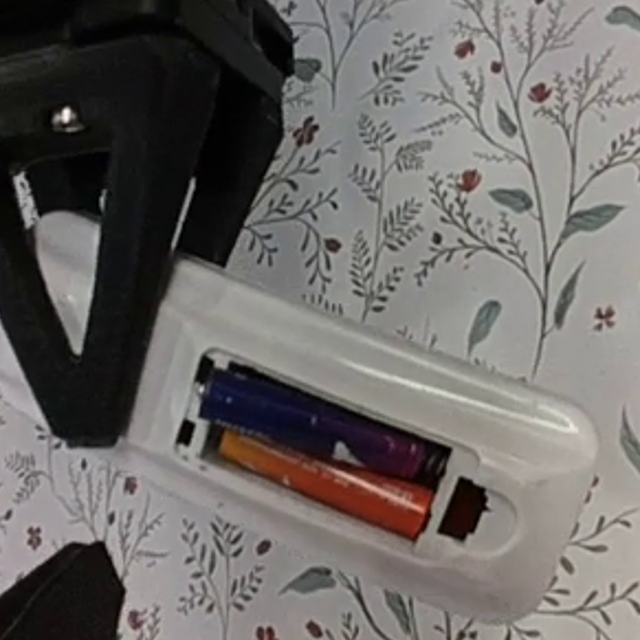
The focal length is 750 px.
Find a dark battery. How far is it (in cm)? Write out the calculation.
Position in the image: (245, 401)
Endpoints: (203, 387), (442, 469)
Span in the image = √((442 − 203)² + (469 − 387)²) = 253 px
Real span ≈ 4.7 cm
Distance from the camera = focal length × real span ÷ span in the image = 750 × 4.7 ÷ 253 = 13.9 cm
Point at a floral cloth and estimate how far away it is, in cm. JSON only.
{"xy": [544, 168], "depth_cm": 34.9}
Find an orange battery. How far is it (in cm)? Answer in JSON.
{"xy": [392, 504], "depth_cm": 13.2}
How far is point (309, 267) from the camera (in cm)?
38.9
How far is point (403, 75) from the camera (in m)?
0.415
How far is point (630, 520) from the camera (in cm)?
26.7
